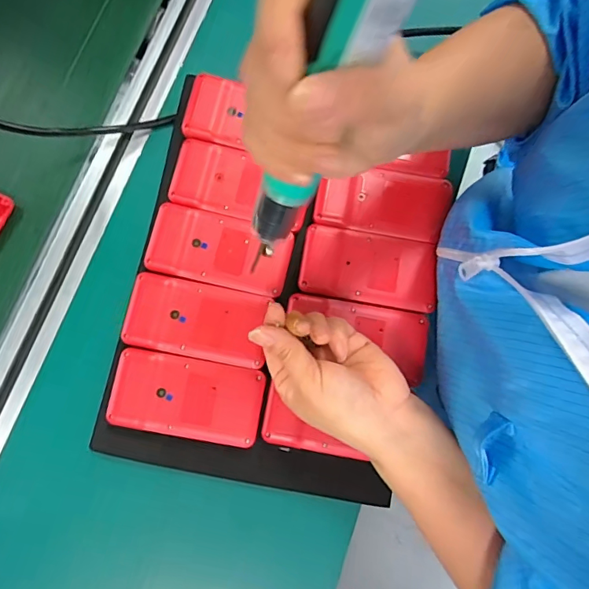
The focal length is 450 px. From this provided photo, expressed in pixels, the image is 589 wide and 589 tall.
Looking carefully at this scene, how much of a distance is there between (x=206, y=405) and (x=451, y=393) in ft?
0.620

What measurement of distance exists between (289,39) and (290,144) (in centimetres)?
4.4

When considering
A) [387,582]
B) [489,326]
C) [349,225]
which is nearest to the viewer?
[489,326]

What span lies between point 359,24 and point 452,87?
0.407 ft

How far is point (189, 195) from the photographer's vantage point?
0.394 meters

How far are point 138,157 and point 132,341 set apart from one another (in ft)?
0.607

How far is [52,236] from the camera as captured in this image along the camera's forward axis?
0.418m

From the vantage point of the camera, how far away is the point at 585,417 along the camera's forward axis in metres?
0.218

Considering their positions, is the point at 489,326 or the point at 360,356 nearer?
the point at 489,326

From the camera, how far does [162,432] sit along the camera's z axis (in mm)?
358

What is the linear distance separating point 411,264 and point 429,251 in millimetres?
21

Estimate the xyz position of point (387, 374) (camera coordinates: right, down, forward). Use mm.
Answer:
(64, 55, 306)

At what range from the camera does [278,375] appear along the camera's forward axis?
1.056 feet

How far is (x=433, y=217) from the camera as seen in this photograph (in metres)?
0.402

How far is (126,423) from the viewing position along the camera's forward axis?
14.09 inches

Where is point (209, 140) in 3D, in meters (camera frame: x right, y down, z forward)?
(-0.077, -0.139, 0.402)

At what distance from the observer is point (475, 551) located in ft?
0.991

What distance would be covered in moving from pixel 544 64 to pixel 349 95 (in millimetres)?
192

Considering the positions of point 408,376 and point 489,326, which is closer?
point 489,326

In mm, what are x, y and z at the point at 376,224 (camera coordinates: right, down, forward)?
(73, -62, 400)

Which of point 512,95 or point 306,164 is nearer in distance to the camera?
point 306,164

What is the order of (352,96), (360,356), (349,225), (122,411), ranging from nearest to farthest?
(352,96)
(360,356)
(122,411)
(349,225)

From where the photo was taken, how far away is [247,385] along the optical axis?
365 mm
